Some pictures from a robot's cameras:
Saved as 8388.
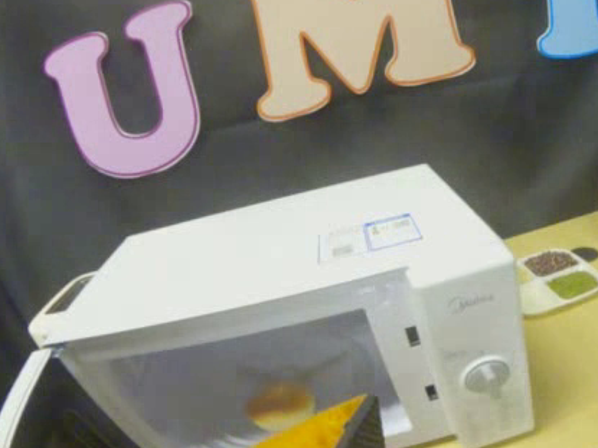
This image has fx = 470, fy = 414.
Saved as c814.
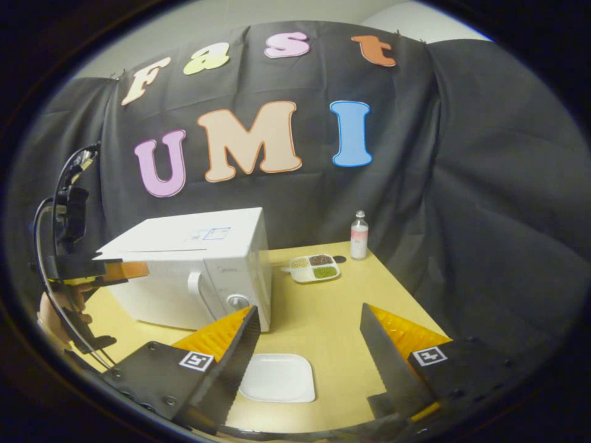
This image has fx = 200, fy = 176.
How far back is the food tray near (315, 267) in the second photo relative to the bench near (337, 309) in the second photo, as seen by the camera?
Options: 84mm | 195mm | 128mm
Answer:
195mm
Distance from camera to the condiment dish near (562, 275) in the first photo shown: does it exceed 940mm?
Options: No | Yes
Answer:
No
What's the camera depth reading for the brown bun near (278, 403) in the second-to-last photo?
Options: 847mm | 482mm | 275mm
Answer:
482mm
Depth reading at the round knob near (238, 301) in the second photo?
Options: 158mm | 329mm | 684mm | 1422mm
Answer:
329mm
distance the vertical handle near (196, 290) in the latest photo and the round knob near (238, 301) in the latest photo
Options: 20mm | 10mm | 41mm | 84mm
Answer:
84mm
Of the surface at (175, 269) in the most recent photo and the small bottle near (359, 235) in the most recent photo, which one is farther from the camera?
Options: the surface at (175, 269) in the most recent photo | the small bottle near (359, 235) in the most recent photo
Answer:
the small bottle near (359, 235) in the most recent photo
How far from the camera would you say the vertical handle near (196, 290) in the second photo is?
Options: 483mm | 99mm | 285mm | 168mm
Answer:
285mm
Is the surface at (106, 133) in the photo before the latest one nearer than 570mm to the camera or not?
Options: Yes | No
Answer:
No
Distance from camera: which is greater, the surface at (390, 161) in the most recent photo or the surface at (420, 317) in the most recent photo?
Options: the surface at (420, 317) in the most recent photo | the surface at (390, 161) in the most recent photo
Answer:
the surface at (390, 161) in the most recent photo
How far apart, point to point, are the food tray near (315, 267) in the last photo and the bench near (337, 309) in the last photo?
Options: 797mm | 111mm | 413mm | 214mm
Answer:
214mm
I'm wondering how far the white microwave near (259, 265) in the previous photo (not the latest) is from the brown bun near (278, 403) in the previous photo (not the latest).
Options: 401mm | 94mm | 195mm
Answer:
195mm
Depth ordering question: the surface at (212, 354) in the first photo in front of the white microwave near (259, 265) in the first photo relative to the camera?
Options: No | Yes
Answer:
No
